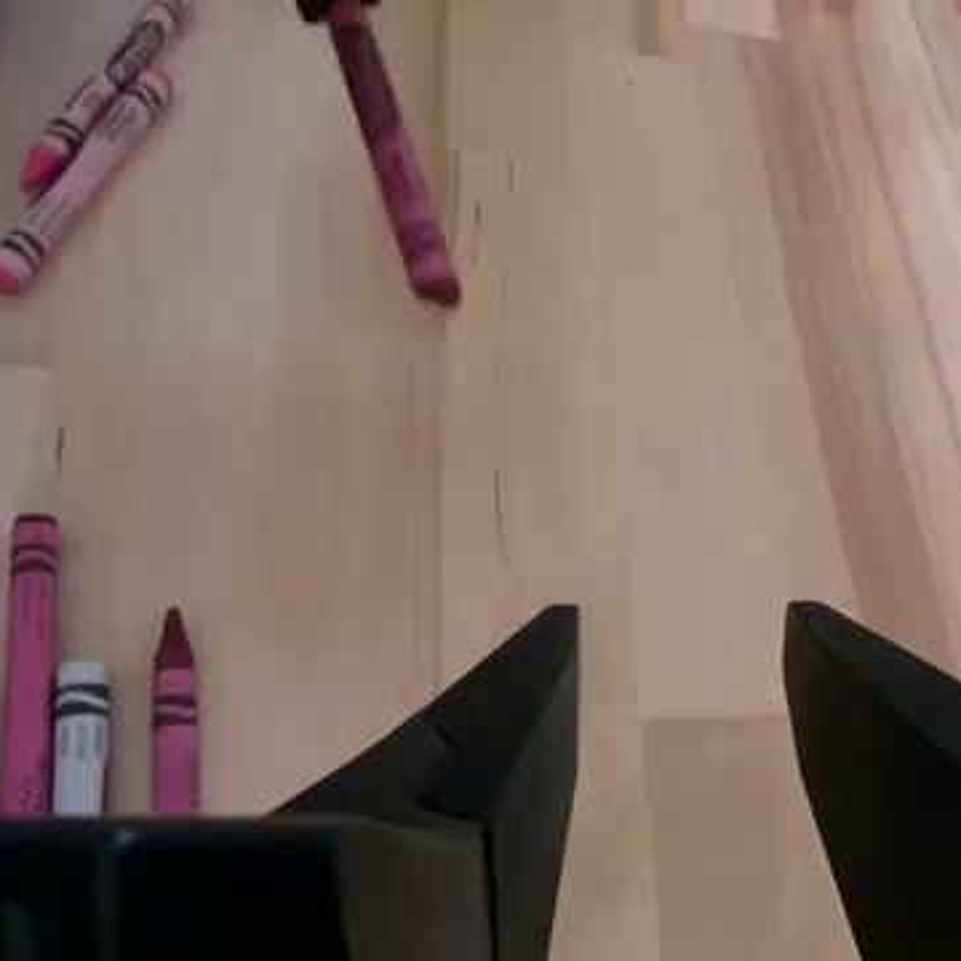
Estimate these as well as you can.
To line the gripper up with the maroon crayon at (407, 196), it should move 47 mm left and 50 mm up.
Relative to the jaws and in their own frame, the pink crayon at (14, 262) is 154 mm left, 33 mm up and 115 mm forward.
Counting only the direction the gripper points, the maroon crayon at (407, 196) is ahead of the jaw tips by 65 mm.
